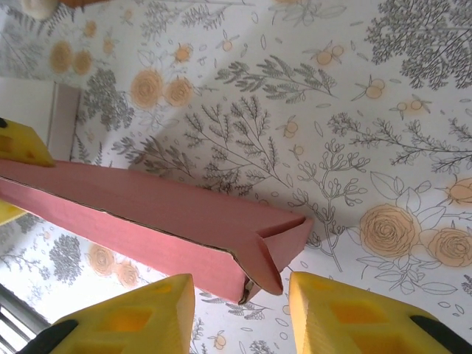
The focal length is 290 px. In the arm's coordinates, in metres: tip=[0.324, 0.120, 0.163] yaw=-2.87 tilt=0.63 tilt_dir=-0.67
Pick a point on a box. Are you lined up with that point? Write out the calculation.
Box: pixel (45, 106)
Going straight down, the gripper lands at: (258, 273)
Error right in the image ≈ -0.282 m
Error up in the image ≈ 0.131 m
Image right, in the arm's axes = (cos(yaw), sin(yaw)) = (cos(-2.87), sin(-2.87)) = (-0.963, -0.268)
Image up, in the arm's axes = (-sin(yaw), cos(yaw)) = (0.268, -0.963)
Move = error right × image right + error up × image up = -0.282 × (-0.963, -0.268) + 0.131 × (0.268, -0.963) = (0.307, -0.051) m
Goal = tip + move = (0.324, 0.120) + (0.307, -0.051) = (0.631, 0.069) m
Distance to move = √(0.307² + (-0.051)²) = 0.311 m
Lined up (within 0.02 m)? 0.311 ≥ 0.02, so no
